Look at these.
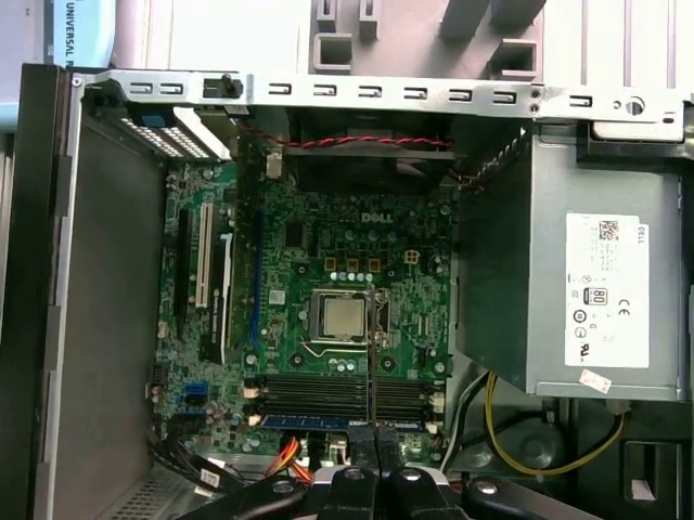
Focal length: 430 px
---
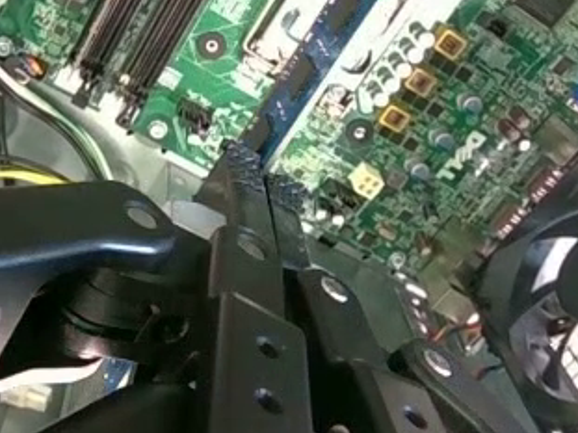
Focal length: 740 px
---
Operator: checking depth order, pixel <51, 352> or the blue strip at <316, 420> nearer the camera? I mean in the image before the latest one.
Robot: Pixel <51, 352>.
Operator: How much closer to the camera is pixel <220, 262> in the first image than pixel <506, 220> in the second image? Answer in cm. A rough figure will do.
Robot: 6 cm.
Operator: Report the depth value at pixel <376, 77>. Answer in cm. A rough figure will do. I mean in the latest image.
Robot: 32 cm.
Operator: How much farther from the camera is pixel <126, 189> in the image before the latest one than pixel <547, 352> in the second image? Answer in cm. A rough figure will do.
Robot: 4 cm.
